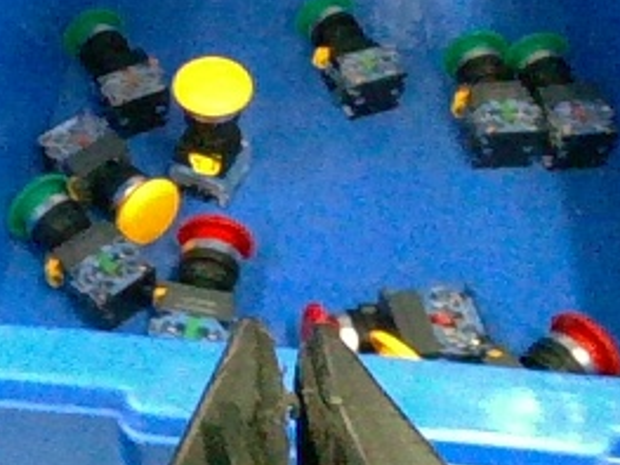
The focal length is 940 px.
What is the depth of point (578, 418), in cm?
23.7
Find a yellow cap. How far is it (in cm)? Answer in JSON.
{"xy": [210, 88], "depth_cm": 50.0}
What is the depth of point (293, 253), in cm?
48.0
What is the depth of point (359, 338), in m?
0.40
